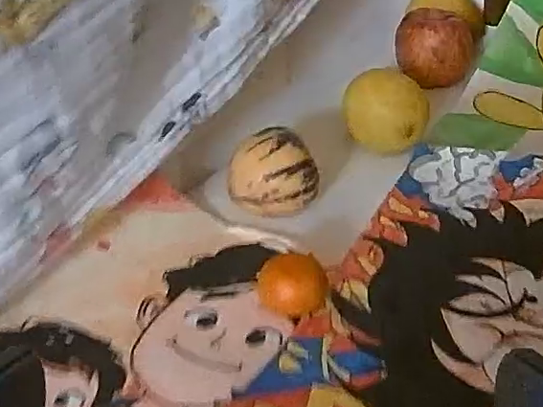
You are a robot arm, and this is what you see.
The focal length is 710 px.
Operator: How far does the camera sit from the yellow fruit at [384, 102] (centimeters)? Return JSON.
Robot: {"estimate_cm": 45.7}
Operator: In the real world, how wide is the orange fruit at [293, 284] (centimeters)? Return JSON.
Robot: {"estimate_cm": 3.5}
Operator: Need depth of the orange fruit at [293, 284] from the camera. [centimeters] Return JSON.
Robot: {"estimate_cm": 34.6}
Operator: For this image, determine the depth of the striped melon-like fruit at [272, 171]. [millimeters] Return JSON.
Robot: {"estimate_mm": 400}
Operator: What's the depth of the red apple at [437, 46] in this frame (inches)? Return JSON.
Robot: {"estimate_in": 21.0}
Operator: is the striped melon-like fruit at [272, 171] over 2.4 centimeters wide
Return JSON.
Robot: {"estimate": true}
